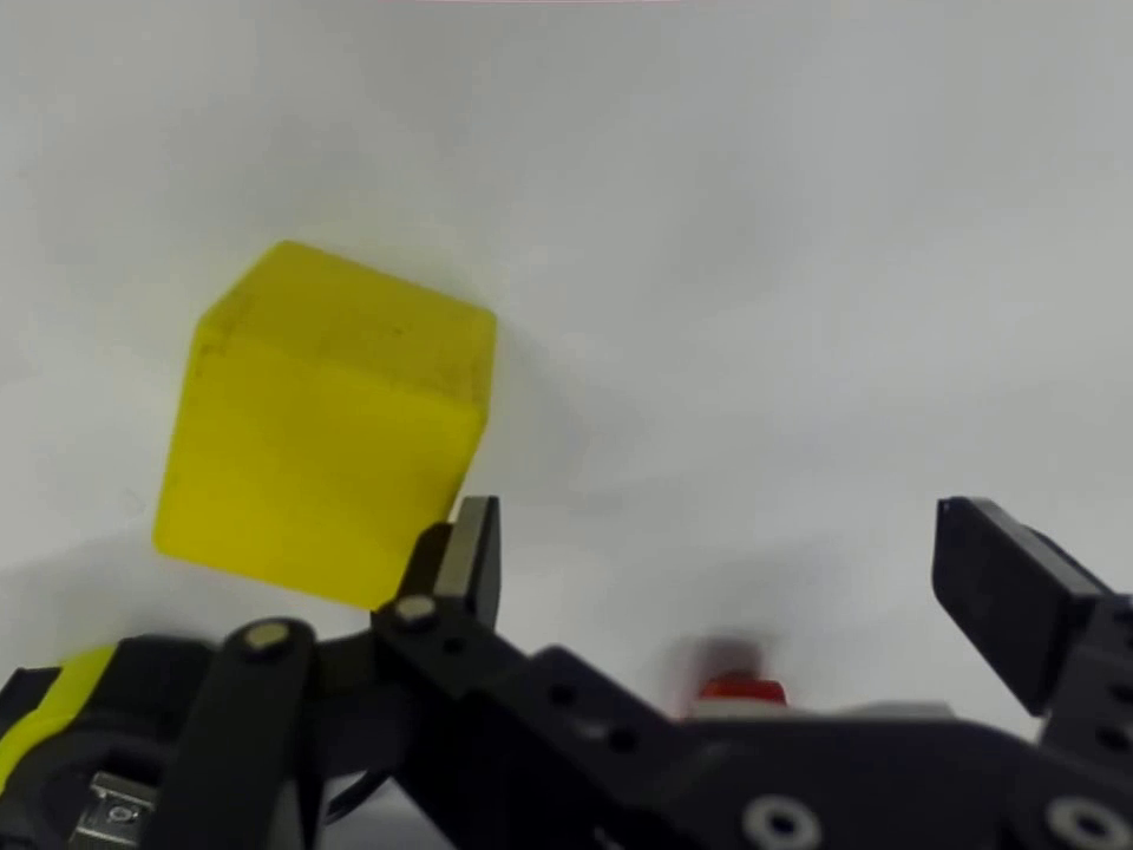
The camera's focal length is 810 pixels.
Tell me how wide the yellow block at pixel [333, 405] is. 4.9 centimetres
